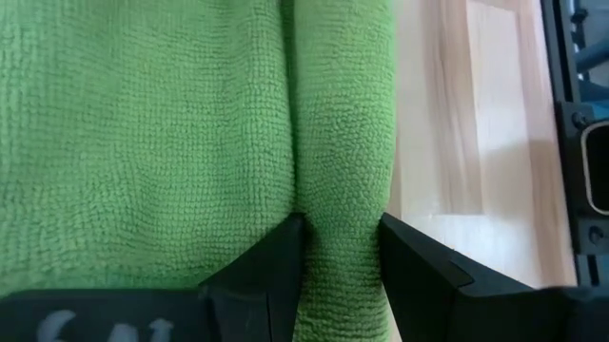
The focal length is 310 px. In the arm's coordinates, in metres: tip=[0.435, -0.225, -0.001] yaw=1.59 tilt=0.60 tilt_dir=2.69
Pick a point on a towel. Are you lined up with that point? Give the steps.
Towel: pixel (343, 214)
Spot straight below the gripper: (335, 227)
Gap right in the picture ~ -0.002 m
Gap up in the picture ~ 0.004 m
Picture right, in the arm's axes = (cos(yaw), sin(yaw)) = (cos(1.59), sin(1.59)) = (-0.019, 1.000)
Picture up, in the arm's axes = (-sin(yaw), cos(yaw)) = (-1.000, -0.019)
Move = gap right * picture right + gap up * picture up = -0.002 * (-0.019, 1.000) + 0.004 * (-1.000, -0.019) = (-0.004, -0.002) m
Goal = tip + move = (0.435, -0.225) + (-0.004, -0.002) = (0.431, -0.227) m
Distance to move = sqrt((-0.004)**2 + (-0.002)**2) = 0.004 m
Lined up (within 0.02 m)? 0.004 < 0.02, so yes
